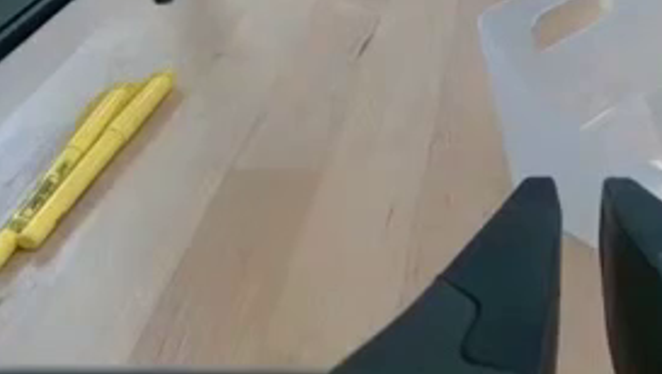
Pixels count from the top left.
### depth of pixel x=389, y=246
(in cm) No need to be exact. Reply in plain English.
Pixel x=389, y=246 has a depth from the camera of 33cm.

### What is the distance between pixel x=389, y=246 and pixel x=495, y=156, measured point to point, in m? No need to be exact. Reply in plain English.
The real-world distance between pixel x=389, y=246 and pixel x=495, y=156 is approximately 0.08m.

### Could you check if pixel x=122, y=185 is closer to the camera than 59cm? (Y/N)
Y

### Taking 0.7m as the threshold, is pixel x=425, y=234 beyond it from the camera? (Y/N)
N

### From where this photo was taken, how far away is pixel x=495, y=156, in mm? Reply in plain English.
Looking through the camera, pixel x=495, y=156 is about 367mm away.

